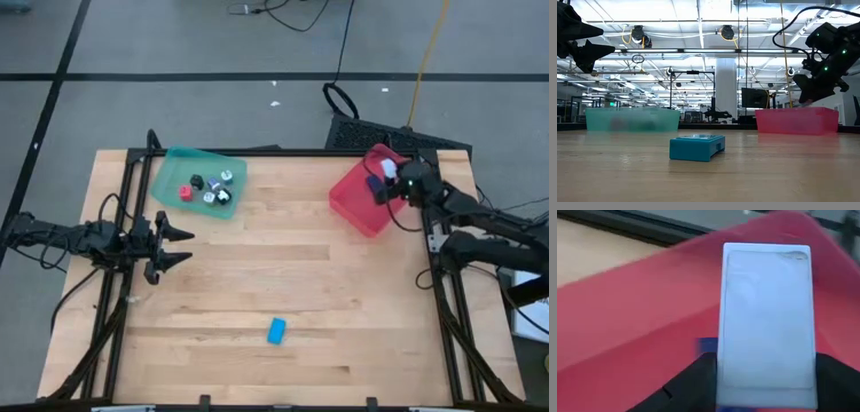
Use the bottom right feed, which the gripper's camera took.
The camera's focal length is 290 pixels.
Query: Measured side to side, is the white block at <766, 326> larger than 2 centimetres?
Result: yes
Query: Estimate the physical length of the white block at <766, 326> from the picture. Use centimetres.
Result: 6.0 centimetres end to end.
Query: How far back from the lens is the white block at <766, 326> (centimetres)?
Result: It's roughly 10.0 centimetres from the lens.
